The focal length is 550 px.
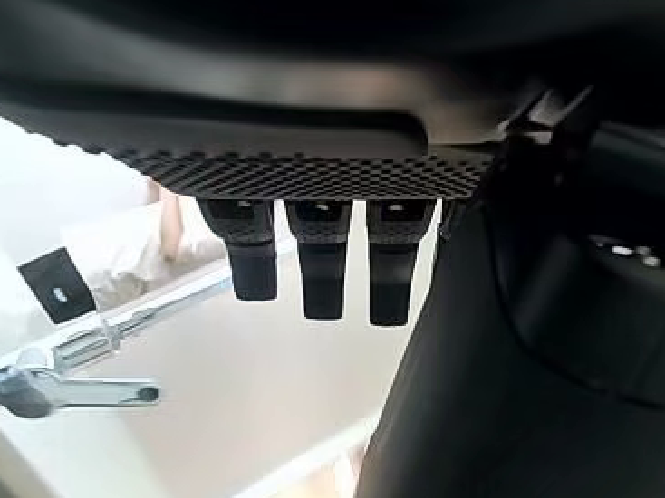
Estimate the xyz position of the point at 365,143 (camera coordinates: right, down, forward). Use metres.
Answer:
(0.004, -0.012, 0.066)

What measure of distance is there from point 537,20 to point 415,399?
4.5 cm

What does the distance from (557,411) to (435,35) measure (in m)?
0.040

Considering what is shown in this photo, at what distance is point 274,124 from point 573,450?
48mm

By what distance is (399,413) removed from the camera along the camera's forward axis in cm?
7.2

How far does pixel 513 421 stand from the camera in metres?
0.058

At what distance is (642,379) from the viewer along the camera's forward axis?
0.173 ft

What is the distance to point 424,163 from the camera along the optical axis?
7.8cm

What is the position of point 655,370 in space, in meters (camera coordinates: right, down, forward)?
(0.032, 0.012, 0.052)

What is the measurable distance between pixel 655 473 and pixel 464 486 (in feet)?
0.069

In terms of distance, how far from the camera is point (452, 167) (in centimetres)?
7.8

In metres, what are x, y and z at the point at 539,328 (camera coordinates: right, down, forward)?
(0.021, 0.008, 0.055)

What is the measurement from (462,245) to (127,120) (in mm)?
39

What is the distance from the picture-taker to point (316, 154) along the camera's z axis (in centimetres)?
7.2

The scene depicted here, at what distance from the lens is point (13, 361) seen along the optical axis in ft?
1.473

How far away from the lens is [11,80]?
5.6cm

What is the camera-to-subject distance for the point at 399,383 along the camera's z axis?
7.4cm
